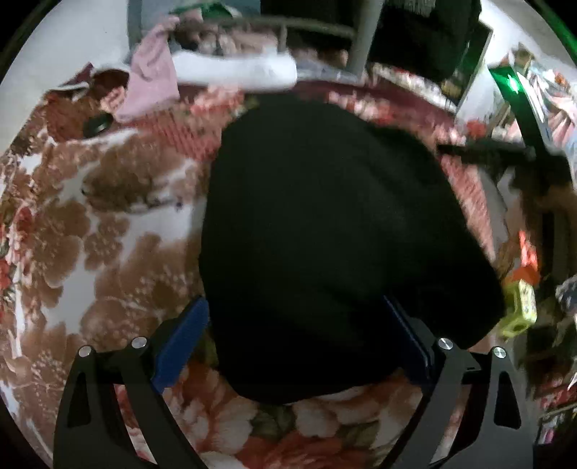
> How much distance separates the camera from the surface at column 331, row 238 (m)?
0.134 m
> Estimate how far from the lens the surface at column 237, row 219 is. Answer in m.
0.150 m
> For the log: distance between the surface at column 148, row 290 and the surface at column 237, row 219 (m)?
0.140 m
